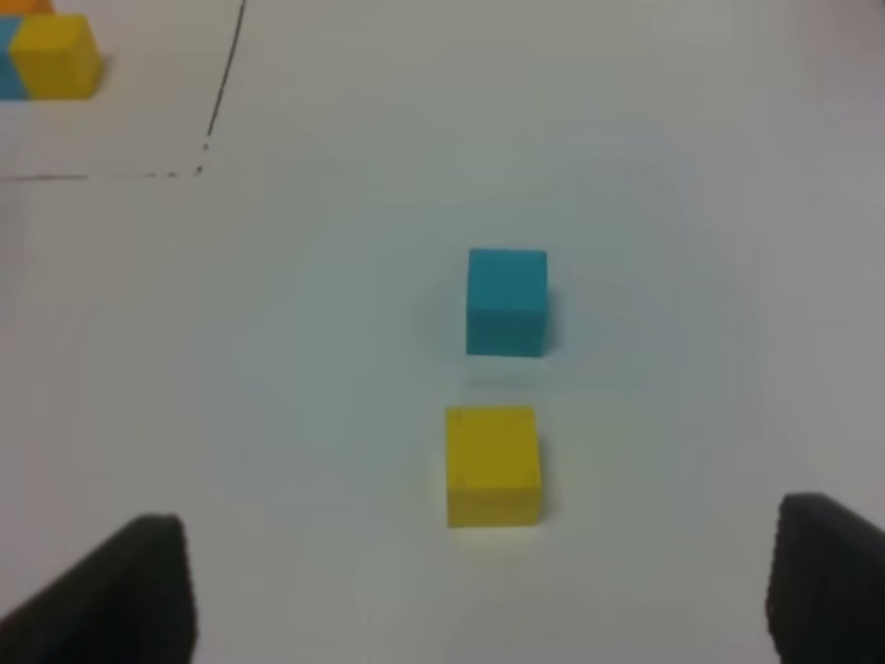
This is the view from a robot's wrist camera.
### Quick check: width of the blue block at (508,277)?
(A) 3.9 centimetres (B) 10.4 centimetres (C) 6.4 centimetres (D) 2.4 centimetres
A

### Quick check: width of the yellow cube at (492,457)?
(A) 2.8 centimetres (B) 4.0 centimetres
B

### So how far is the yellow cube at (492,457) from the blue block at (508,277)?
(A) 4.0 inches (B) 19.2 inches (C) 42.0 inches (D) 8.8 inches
A

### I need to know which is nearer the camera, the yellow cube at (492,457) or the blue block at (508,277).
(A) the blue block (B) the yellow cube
B

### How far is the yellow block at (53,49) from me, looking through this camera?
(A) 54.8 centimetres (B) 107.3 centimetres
A

